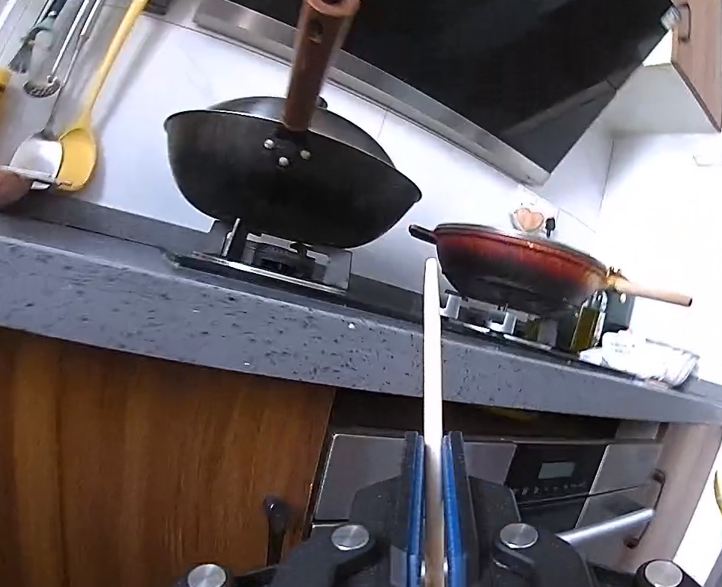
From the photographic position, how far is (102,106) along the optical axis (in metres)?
0.665

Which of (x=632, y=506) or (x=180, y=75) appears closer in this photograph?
(x=632, y=506)

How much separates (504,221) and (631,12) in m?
0.630

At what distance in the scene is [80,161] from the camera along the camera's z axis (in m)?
0.645

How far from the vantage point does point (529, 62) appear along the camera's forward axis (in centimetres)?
85.5

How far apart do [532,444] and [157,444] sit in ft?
1.159

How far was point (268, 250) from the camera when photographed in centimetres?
55.7

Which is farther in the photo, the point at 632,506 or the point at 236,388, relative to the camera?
the point at 632,506

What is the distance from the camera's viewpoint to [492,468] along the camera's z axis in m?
0.397

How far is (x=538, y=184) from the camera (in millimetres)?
1088

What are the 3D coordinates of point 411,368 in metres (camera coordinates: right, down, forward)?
(0.033, 0.050, 0.303)

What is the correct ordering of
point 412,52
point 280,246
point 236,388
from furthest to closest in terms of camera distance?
point 412,52 → point 280,246 → point 236,388

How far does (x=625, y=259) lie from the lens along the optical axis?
1.175 m

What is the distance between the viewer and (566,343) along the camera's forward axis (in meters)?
1.002

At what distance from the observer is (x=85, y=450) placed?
0.233 metres

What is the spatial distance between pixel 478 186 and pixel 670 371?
2.035 feet

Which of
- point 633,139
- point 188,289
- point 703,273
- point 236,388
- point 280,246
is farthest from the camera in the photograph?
point 633,139

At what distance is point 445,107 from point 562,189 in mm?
501

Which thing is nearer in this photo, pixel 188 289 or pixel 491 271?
pixel 188 289

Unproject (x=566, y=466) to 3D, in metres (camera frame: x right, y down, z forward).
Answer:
(0.234, 0.199, 0.465)

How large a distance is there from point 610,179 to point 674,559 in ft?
3.759

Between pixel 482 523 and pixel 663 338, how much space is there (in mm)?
1213

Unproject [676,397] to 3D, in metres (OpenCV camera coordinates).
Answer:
(0.449, 0.144, 0.535)
